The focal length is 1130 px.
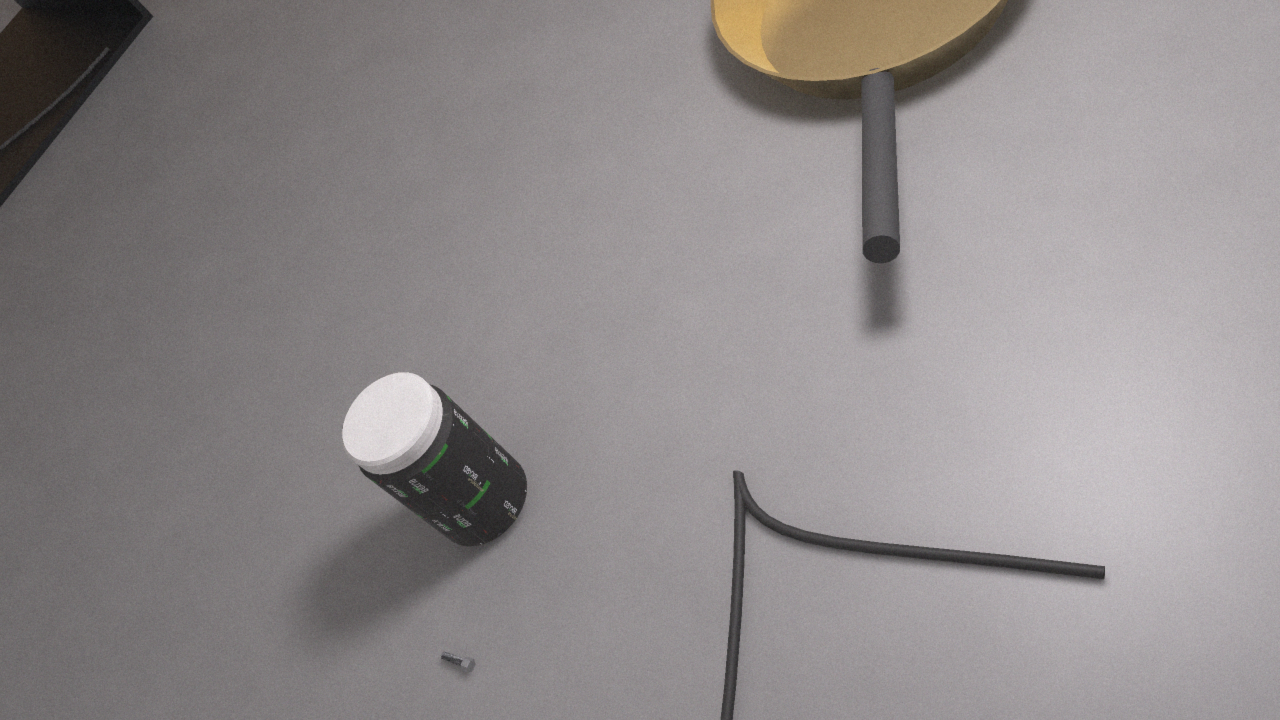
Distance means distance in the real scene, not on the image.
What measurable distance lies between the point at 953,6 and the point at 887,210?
0.804ft

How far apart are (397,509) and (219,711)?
0.17 m

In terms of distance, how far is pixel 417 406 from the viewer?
2.155 feet

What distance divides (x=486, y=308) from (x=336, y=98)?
360mm

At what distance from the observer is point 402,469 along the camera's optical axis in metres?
0.66

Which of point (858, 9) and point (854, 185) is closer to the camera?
point (854, 185)

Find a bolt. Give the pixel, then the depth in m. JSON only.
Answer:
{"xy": [457, 660], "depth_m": 0.693}

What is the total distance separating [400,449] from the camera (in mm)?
644

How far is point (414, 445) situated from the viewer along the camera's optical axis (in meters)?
0.65

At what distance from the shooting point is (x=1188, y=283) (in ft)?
2.10

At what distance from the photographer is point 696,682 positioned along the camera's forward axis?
24.83 inches

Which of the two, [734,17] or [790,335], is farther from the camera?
[734,17]

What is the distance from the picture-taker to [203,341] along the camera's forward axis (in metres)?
0.97

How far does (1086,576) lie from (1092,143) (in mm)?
291

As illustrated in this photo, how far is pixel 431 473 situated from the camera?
662 millimetres

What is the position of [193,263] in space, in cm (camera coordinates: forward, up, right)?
(103.5, 8.9, -41.0)

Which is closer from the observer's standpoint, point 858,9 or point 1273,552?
point 1273,552

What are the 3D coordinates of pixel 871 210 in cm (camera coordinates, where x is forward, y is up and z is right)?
(66.5, 8.8, 13.7)
